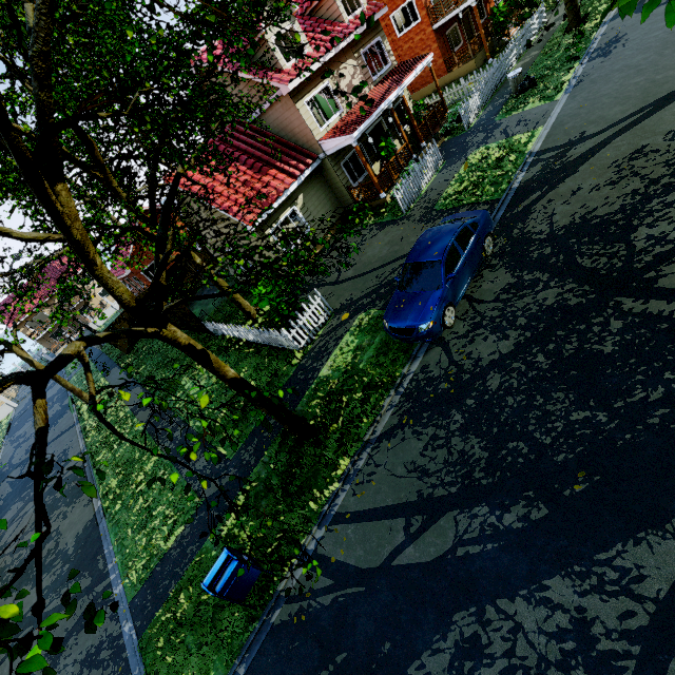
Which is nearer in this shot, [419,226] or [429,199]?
[419,226]

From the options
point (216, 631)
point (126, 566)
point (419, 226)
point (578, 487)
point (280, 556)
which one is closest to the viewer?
point (280, 556)

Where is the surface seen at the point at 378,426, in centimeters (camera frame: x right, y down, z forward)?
(95, 209, 790)

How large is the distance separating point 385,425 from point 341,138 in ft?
42.4

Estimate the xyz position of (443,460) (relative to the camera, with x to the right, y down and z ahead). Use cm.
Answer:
(202, 235, 645)

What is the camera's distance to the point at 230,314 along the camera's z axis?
18016 mm

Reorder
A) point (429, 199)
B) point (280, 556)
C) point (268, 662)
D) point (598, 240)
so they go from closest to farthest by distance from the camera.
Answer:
1. point (280, 556)
2. point (268, 662)
3. point (598, 240)
4. point (429, 199)

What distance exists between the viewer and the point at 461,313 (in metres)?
8.84

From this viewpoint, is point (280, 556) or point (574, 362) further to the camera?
point (574, 362)

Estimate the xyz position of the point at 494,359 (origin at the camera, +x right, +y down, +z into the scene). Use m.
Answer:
(3.40, 0.47, 7.33)

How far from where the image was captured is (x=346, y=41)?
15.7 meters

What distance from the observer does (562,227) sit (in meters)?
8.86

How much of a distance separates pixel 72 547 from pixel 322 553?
36.1 ft

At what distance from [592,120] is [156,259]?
14.4 metres

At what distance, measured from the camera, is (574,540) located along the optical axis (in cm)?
464

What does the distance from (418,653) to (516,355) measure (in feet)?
17.6

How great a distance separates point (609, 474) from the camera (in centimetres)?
491

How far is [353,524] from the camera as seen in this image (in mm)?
6598

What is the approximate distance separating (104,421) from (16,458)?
3089cm

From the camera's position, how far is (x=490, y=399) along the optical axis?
6742mm

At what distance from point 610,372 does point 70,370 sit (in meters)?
45.5

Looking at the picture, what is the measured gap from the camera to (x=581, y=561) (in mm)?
4457

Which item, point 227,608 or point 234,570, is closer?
point 234,570
